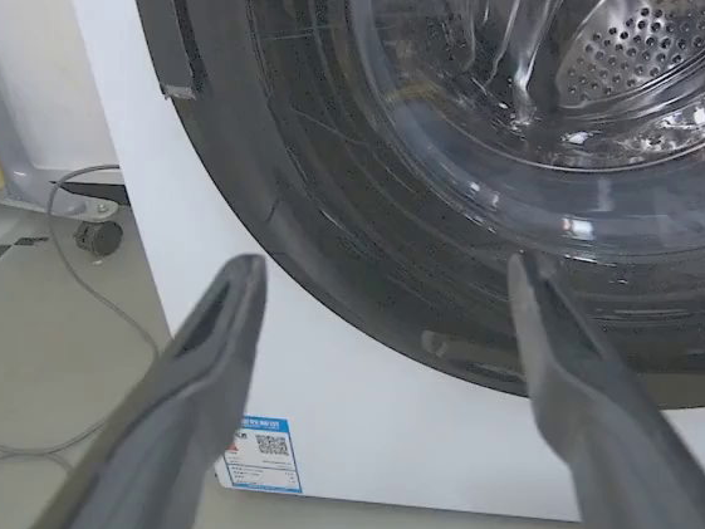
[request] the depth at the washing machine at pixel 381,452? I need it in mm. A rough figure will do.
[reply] 528
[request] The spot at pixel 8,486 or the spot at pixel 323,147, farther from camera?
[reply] spot at pixel 8,486
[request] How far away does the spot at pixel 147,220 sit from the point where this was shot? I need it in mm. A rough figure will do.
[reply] 418
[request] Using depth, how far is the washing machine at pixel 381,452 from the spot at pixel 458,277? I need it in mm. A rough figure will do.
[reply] 221
